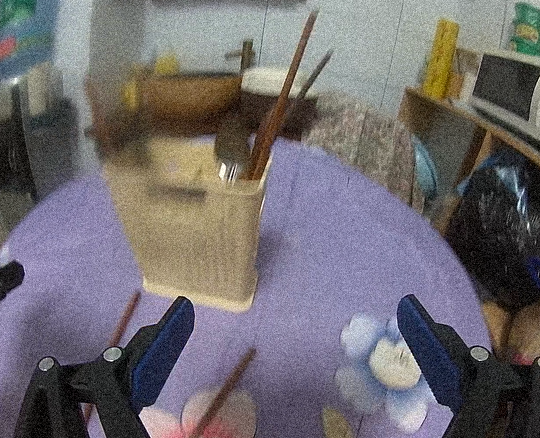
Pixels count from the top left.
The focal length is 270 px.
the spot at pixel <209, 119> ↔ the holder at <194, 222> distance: 71.6 cm
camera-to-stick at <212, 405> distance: 19.1 cm
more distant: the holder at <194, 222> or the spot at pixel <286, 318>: the spot at pixel <286, 318>
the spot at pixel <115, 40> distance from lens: 77.8 cm
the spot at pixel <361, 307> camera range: 29.0 cm
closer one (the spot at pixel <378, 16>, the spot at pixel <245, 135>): the spot at pixel <245, 135>
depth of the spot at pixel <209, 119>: 82.8 cm
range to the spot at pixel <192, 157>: 24.9 cm
